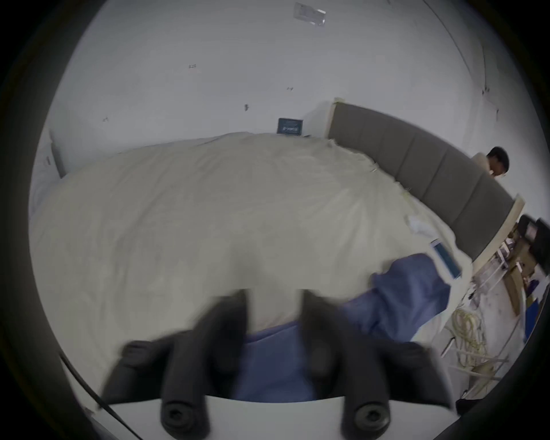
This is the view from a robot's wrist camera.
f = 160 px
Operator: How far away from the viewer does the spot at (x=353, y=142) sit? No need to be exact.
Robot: 0.79 meters, roughly.
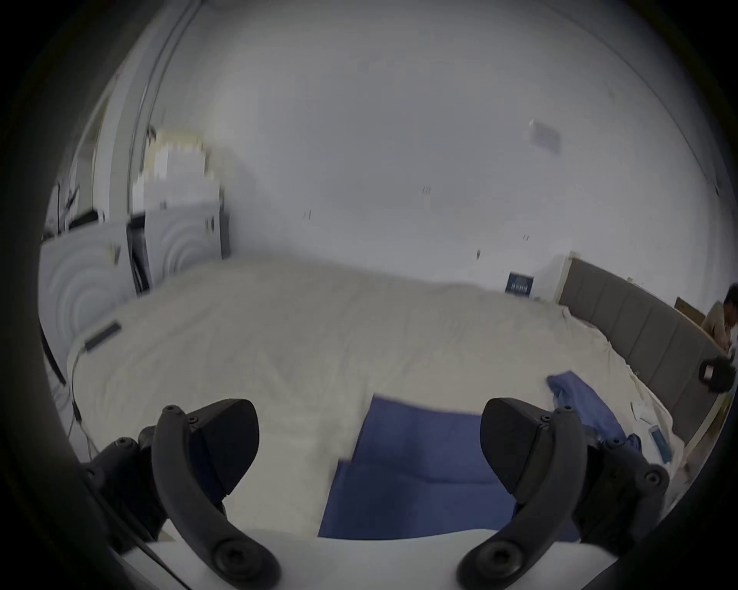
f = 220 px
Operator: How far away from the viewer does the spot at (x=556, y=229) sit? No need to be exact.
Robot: 0.92 meters, roughly.
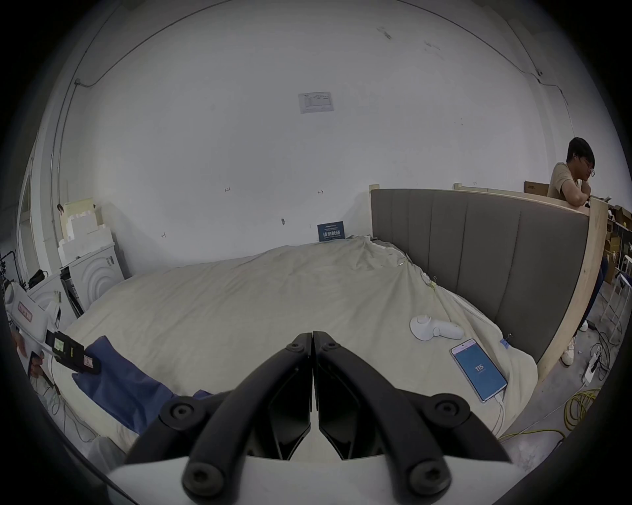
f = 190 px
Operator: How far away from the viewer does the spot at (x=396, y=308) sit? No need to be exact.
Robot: 0.46 meters, roughly.
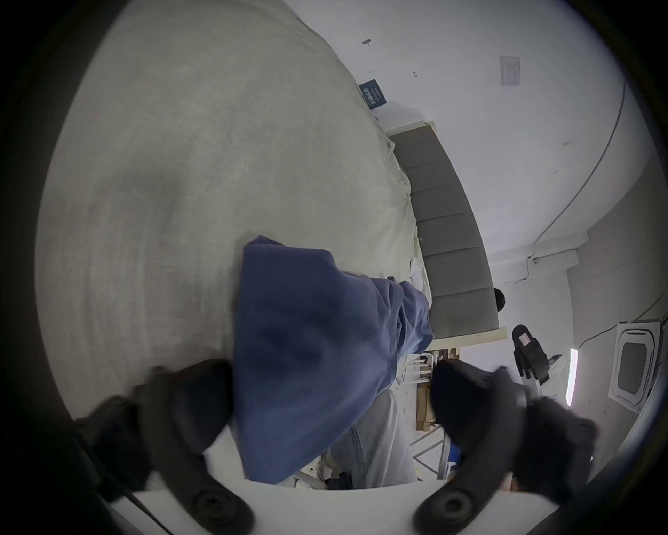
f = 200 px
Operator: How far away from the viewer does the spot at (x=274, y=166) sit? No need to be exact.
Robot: 0.14 meters, roughly.
